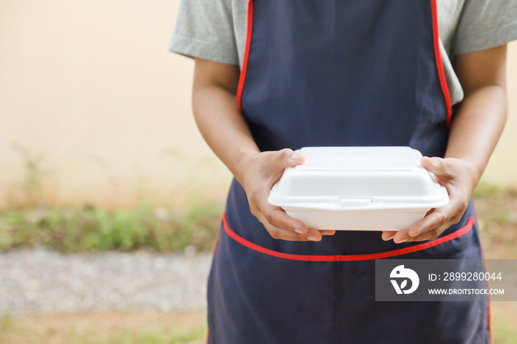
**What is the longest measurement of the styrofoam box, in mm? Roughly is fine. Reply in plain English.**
At full length, the styrofoam box measures close to 185 millimeters.

